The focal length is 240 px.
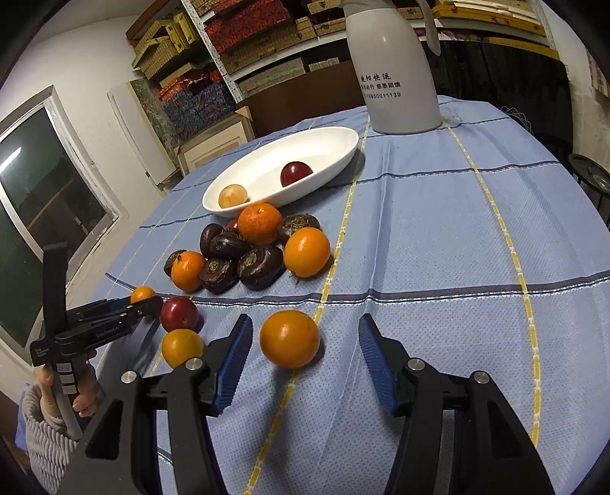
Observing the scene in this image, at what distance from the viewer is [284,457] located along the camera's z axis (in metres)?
0.100

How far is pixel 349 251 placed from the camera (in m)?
0.199

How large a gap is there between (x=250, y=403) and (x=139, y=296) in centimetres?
19.6

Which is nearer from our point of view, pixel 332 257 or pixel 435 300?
pixel 435 300

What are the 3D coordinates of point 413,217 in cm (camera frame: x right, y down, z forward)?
(9.8, -3.9, 19.7)

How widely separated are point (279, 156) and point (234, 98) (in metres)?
1.049

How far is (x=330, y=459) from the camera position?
0.093 meters

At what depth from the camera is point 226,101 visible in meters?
1.146

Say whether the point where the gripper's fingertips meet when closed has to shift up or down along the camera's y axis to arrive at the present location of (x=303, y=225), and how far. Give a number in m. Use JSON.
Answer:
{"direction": "up", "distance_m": 0.068}

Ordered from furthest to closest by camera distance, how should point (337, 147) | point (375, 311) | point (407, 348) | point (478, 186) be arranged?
point (337, 147), point (478, 186), point (375, 311), point (407, 348)

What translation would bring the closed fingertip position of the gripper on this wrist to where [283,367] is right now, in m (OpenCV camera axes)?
(-0.015, 0.029, 0.002)

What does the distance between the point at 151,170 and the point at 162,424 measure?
1615 millimetres

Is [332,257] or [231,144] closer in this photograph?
[332,257]

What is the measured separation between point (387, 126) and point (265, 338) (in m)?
0.384

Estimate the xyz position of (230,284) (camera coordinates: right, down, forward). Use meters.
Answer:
(-0.076, 0.025, 0.224)

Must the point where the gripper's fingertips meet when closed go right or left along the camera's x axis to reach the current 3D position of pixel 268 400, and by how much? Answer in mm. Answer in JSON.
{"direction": "left", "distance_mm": 26}

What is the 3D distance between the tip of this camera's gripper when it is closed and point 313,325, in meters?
0.008

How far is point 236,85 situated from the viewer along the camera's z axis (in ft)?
3.346

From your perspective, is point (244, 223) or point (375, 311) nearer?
point (375, 311)

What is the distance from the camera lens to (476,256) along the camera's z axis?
144mm

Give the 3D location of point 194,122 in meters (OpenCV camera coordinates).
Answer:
(-0.772, -0.945, 1.275)

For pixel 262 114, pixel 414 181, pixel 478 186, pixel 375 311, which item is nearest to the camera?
pixel 375 311

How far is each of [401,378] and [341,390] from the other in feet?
0.206

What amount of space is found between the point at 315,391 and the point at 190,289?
0.175m

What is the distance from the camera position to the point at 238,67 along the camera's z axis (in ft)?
2.998

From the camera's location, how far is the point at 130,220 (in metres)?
1.150

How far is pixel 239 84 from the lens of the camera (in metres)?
1.027
